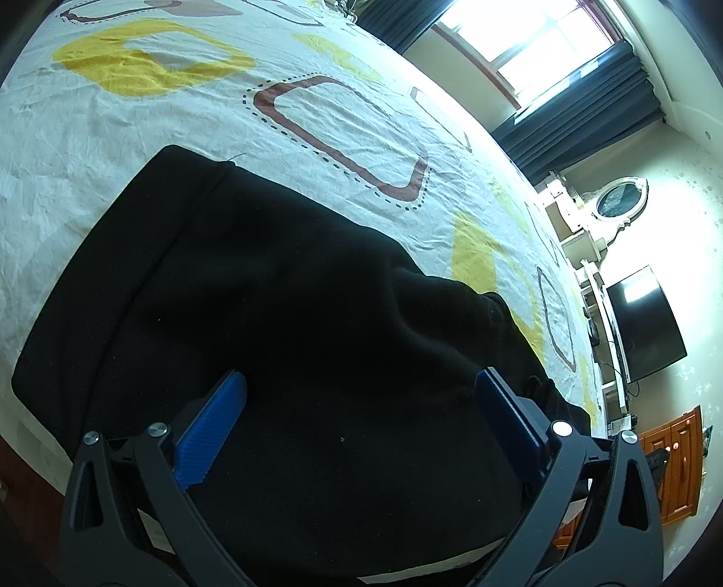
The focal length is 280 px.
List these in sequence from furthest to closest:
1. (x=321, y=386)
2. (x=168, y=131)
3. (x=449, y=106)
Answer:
1. (x=449, y=106)
2. (x=168, y=131)
3. (x=321, y=386)

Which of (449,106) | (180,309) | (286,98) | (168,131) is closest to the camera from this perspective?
(180,309)

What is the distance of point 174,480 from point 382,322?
11.0 centimetres

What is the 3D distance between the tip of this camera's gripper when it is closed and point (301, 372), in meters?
0.029

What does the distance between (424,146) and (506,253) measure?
0.230 m

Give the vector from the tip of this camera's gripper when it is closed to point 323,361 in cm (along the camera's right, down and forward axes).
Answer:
(-1.6, -0.3, -0.8)

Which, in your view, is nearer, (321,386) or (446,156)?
(321,386)

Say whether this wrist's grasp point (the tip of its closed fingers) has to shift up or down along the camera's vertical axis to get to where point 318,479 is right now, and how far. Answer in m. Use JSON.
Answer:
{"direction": "down", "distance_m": 0.047}

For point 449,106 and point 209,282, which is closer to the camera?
point 209,282

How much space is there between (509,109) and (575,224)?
1.580 m

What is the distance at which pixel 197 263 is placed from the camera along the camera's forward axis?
10.8 cm

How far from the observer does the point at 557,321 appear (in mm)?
517

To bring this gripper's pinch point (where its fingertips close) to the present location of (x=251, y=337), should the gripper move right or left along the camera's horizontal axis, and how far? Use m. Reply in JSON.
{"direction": "left", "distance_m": 0.046}

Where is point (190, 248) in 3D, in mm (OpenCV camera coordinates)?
(-77, -20, 108)

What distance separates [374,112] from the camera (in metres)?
0.363

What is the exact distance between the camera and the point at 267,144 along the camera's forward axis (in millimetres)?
195

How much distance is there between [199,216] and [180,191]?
0.019 meters

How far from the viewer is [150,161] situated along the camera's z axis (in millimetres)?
103

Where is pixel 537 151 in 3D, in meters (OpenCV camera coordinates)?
(2.157, -1.718, 2.558)

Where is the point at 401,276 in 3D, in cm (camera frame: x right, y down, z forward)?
(2.3, -0.9, 15.8)

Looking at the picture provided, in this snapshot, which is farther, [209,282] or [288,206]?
[288,206]

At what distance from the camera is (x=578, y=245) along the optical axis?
204.4 cm

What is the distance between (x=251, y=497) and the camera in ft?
0.273

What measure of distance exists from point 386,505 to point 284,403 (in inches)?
2.84

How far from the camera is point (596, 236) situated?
2034 millimetres

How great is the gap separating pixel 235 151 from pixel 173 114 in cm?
6.9

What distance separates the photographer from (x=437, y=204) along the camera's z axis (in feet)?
1.079
